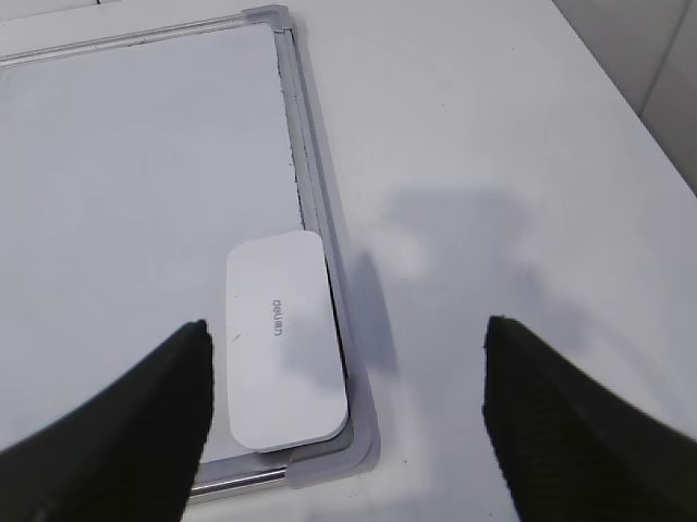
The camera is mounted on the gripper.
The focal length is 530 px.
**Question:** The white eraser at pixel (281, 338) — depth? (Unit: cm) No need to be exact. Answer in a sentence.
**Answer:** The white eraser at pixel (281, 338) has a depth from the camera of 29 centimetres.

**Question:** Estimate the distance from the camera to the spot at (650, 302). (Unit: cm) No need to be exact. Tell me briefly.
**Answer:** The depth of the spot at (650, 302) is 33 centimetres.

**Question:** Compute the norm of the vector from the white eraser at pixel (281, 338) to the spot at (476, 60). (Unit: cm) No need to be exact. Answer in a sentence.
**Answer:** The distance from the white eraser at pixel (281, 338) to the spot at (476, 60) is 32 centimetres.

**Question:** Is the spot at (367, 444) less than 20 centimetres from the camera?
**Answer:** no

